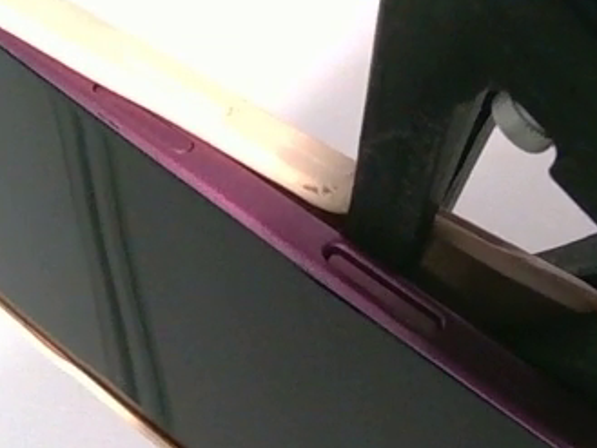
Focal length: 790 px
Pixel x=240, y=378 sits 4.7 inches from the camera.
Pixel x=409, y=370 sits 3.7 inches from the camera.
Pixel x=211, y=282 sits 4.3 inches from the camera.
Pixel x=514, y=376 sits 3.5 inches from the camera.
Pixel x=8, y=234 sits 5.6 inches from the camera.
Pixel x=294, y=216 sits 3.9 inches from the camera.
